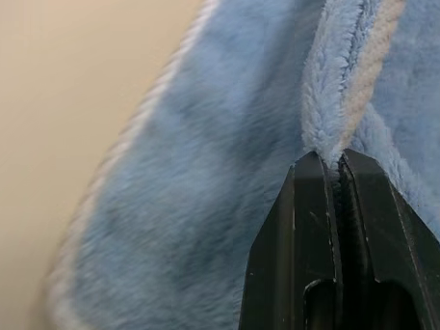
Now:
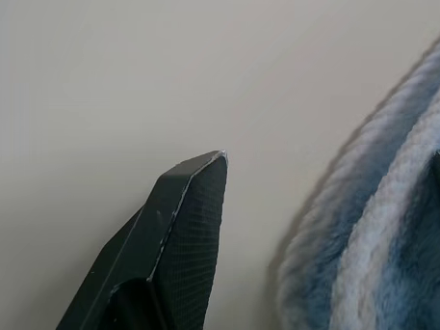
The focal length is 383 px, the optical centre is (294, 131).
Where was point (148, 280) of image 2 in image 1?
on the gripper
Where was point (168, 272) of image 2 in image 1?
on the gripper
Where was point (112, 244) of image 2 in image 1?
on the gripper
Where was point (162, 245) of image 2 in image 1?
on the gripper
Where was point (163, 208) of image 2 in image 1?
on the gripper
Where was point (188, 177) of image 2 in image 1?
on the gripper
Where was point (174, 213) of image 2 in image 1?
on the gripper
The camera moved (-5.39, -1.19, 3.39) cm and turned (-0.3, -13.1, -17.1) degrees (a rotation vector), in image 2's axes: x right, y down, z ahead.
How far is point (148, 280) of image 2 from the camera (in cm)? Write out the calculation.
In image 1: it moves with the camera, so can't triangulate
Depth ~ 5.7 cm
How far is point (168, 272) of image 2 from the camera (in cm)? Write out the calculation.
In image 1: it moves with the camera, so can't triangulate
Depth ~ 6.2 cm
